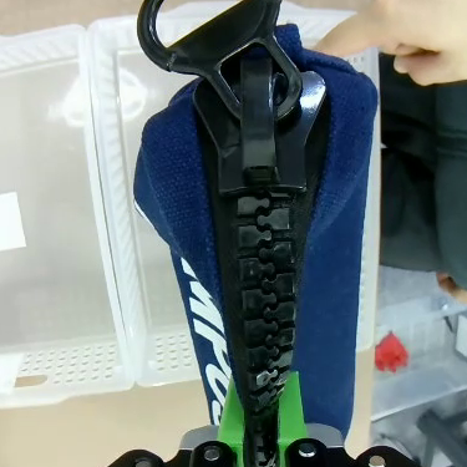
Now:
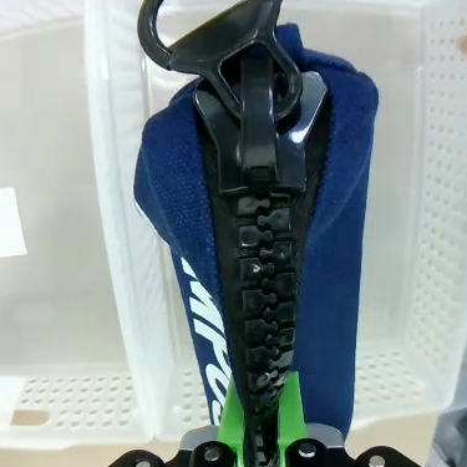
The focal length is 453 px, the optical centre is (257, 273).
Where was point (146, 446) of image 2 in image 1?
[126, 413]
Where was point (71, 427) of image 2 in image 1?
[66, 383]
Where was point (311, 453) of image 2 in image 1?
on the gripper
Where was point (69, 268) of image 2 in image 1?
[60, 256]
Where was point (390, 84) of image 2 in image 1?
hidden
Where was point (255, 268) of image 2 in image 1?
moved
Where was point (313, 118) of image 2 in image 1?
moved
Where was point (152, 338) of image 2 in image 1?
[131, 301]
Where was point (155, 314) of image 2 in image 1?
[132, 284]
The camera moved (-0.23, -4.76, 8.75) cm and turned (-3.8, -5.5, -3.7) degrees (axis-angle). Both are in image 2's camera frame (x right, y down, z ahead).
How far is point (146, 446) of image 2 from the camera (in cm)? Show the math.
In image 1: (126, 413)
Lens distortion: too large to triangulate
Depth by eye ≈ 38.3 cm
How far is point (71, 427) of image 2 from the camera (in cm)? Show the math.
In image 1: (66, 383)
Lens distortion: too large to triangulate
Depth by eye ≈ 28.8 cm
